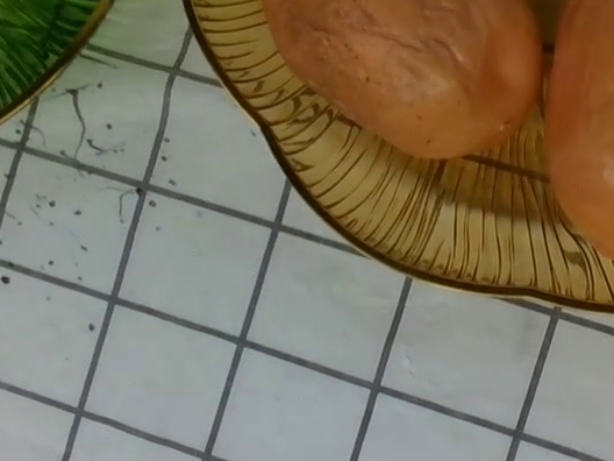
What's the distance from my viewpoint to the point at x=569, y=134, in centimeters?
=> 27.5
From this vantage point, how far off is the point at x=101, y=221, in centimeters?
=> 37.1
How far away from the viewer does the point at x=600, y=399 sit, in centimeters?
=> 32.1
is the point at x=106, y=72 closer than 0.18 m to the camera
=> No.
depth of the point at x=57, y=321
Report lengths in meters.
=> 0.373
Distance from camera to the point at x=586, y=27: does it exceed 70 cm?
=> No.
